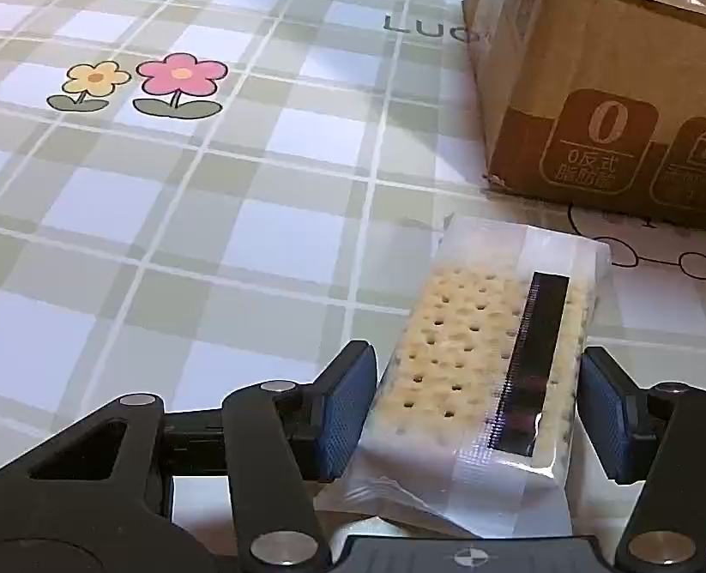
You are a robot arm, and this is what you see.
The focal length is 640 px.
what depth is the spot at pixel (158, 81) at
Answer in centimeters. A rough figure will do. Number only.
Answer:
26
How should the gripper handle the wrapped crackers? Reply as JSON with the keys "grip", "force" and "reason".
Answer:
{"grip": "close both jaws evenly on the long sides", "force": "gentle", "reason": "the crackers could break if squeezed hard"}
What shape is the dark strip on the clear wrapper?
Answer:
A long, narrow rectangle
Say the depth of the checked worktop seen at (57, 186). Answer in centimeters. A rough figure will do. Number only.
Answer:
21
does the spot at pixel (147, 356) sit closer to the lens than the spot at pixel (499, 154) does
Answer:
Yep
the spot at pixel (239, 95) or the spot at pixel (46, 335) nearer to camera
Answer:
spot at pixel (46, 335)
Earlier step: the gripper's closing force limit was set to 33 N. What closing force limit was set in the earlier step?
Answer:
33 N
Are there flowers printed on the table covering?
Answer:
Yes, two flowers are printed on it.
